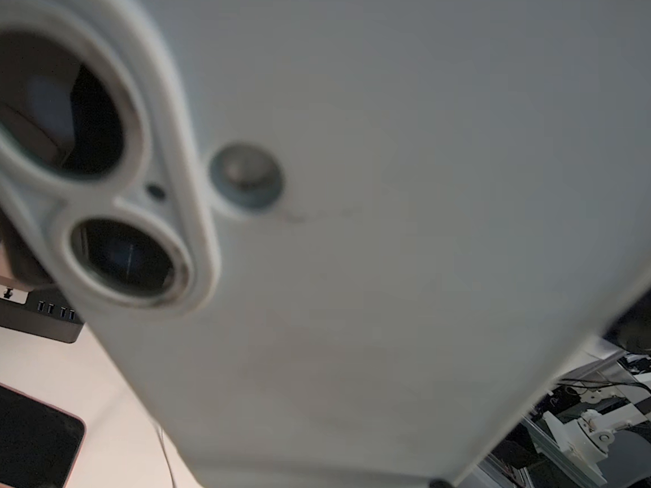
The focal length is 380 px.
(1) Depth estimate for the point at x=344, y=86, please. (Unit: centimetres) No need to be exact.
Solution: 4 centimetres
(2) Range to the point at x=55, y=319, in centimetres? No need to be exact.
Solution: 33 centimetres
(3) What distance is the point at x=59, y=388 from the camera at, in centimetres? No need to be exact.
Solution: 32 centimetres
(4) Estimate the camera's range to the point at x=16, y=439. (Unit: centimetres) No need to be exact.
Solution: 26 centimetres
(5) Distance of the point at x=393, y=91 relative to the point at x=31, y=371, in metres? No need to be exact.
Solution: 0.41 metres
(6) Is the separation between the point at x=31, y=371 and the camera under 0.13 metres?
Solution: no
